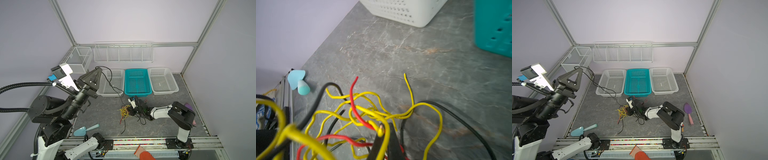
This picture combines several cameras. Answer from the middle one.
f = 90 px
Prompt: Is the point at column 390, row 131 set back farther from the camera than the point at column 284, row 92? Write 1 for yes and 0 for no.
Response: 0

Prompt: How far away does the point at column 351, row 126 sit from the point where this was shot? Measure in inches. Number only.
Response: 6.5

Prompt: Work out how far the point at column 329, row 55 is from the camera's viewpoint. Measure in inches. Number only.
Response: 12.6

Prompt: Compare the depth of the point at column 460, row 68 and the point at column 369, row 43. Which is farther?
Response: point at column 369, row 43

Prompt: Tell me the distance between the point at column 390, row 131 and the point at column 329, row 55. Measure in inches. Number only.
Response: 13.3

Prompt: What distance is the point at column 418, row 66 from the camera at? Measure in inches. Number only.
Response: 6.1

